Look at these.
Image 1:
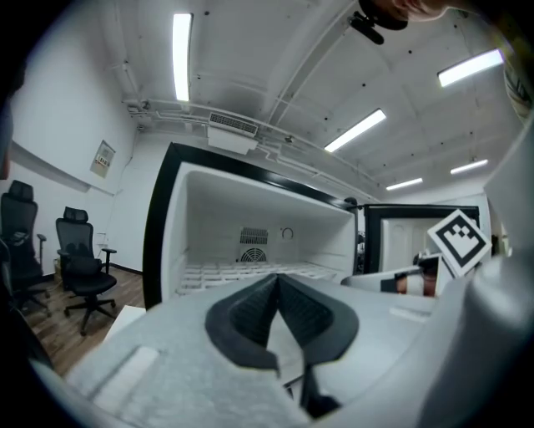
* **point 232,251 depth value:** 1.1ft
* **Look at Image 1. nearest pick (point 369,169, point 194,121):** point 194,121
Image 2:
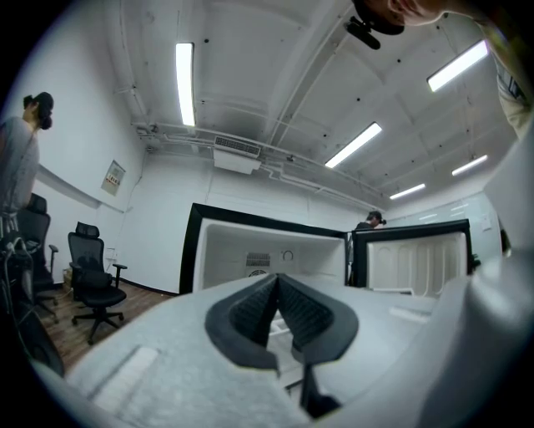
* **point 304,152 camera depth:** 10.1ft
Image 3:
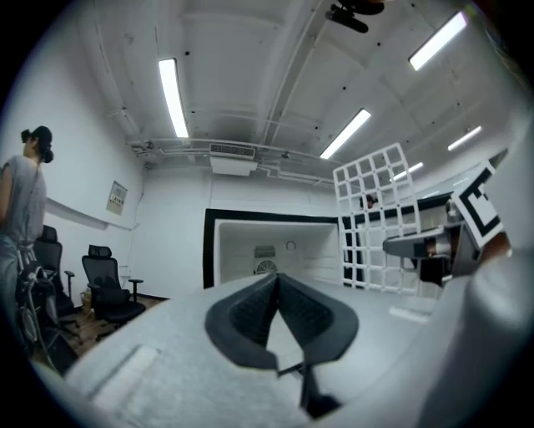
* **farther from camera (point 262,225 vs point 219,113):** point 219,113
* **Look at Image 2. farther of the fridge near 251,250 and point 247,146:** point 247,146
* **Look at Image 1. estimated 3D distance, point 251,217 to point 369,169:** 16.9ft
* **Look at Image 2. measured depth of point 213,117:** 6.7ft
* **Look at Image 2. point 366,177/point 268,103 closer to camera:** point 268,103
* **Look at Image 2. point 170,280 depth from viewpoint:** 6.5ft
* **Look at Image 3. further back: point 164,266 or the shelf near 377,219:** point 164,266
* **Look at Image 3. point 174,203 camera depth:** 8.1ft
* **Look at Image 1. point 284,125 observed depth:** 8.5ft
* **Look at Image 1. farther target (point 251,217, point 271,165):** point 271,165
